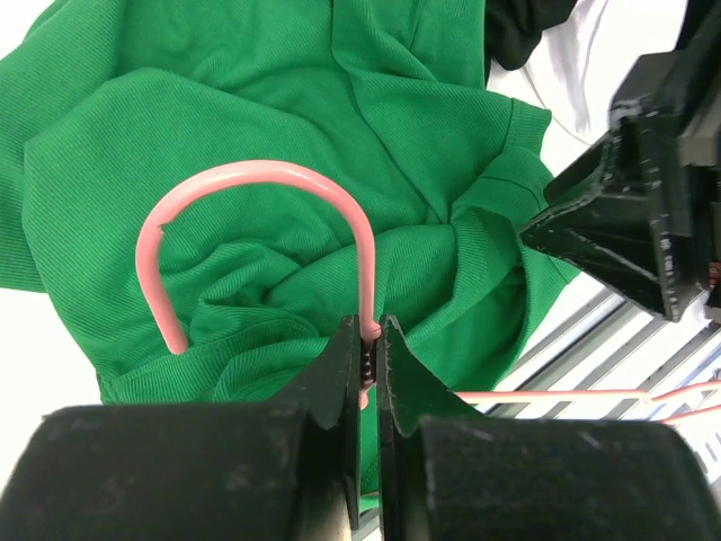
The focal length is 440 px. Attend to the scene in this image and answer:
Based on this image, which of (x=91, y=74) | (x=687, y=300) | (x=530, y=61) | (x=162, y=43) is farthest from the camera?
(x=530, y=61)

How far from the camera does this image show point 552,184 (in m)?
0.218

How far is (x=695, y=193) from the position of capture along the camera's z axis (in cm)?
12.2

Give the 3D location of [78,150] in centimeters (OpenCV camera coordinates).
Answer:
(-12.6, -5.3, 19.1)

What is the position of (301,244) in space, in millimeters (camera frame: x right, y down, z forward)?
(-36, -15, 243)

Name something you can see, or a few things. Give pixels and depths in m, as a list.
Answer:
- hook (265, 169): 0.100 m
- green fabric (439, 148): 0.254 m

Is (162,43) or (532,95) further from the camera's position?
(532,95)

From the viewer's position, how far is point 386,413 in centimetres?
7.3

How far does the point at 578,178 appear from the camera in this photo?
201mm

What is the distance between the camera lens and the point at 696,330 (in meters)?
0.313

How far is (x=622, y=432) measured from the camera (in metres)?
0.032

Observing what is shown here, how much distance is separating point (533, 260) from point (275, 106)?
0.541 ft

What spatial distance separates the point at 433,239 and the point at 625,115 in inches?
5.49

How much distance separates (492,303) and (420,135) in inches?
4.29

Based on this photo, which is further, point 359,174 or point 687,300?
point 359,174

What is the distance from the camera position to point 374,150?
0.259 metres

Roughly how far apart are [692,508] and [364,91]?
0.795 feet

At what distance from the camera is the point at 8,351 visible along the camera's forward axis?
0.725 feet
